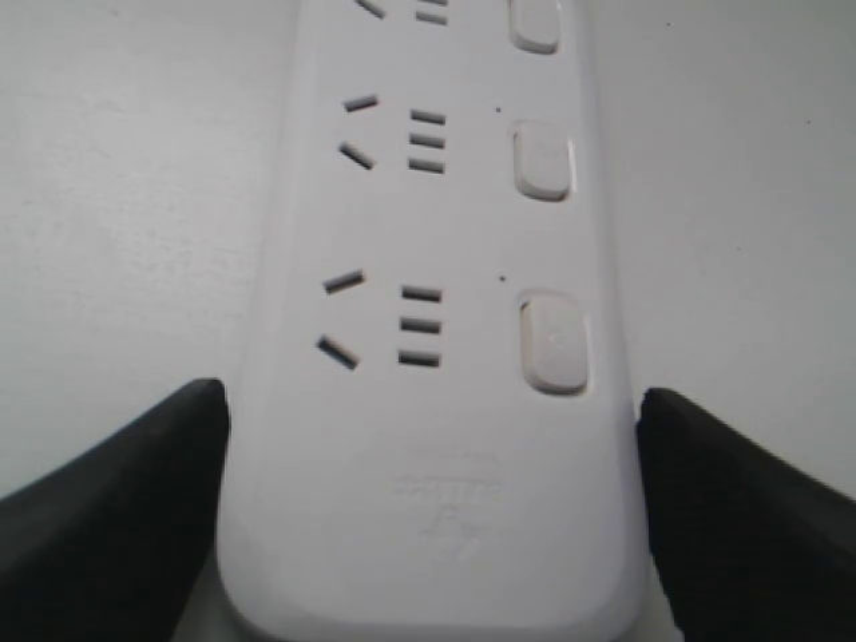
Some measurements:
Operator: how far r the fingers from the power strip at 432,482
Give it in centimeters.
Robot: 3 centimeters from the fingertips.
